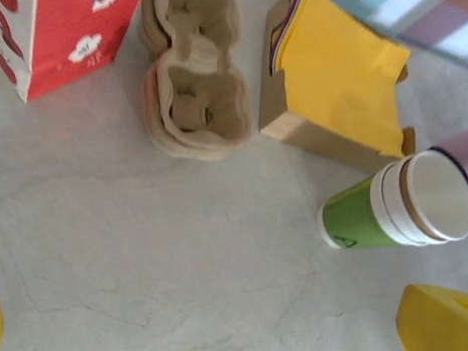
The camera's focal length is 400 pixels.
For the fingertips to be even with the brown cardboard box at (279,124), the arm must advance 37.5 centimeters.
For alignment with the brown cardboard box, the direction of travel is right.
